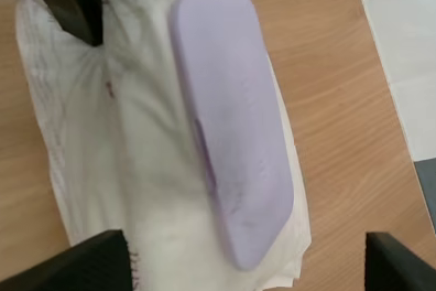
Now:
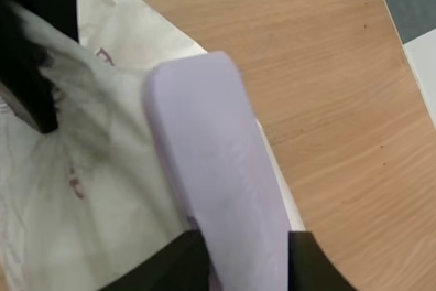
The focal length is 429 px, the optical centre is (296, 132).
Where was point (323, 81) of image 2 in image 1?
[290, 25]
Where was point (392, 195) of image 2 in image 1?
[346, 132]
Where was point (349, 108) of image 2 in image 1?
[312, 52]
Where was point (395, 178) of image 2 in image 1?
[349, 117]
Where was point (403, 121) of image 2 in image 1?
[358, 69]
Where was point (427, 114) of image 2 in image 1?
[380, 64]
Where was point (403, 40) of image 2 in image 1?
out of view
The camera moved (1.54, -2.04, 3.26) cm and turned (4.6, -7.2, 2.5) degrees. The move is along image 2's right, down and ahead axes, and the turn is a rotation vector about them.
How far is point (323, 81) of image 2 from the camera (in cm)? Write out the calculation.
Same point in image 1: (290, 25)
Lens distortion: small
Without the rotation = (290, 25) rotated by (-4.6, 7.2, -2.5) degrees = (340, 60)
Disparity in y = 60 - 81 = -21 px
Pixels from centre = 60 - 132 = -72 px
Depth = (focal length · move down - pixels from centre · move ahead) / disparity = (429 · (-2.04) - (-72) · 3.26) / (-21) = (-875.16 - (-234.72)) / (-21) = -640.44 / (-21) = 30.5 cm
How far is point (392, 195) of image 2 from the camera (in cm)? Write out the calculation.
Same point in image 1: (346, 132)
Lens distortion: small
Without the rotation = (346, 132) rotated by (-4.6, 7.2, -2.5) degrees = (403, 164)
Disparity in y = 164 - 195 = -31 px
Pixels from centre = 164 - 132 = 32 px
Depth = (focal length · move down - pixels from centre · move ahead) / disparity = (429 · (-2.04) - 32 · 3.26) / (-31) = (-875.16 - 104.32) / (-31) = -979.48 / (-31) = 31.6 cm
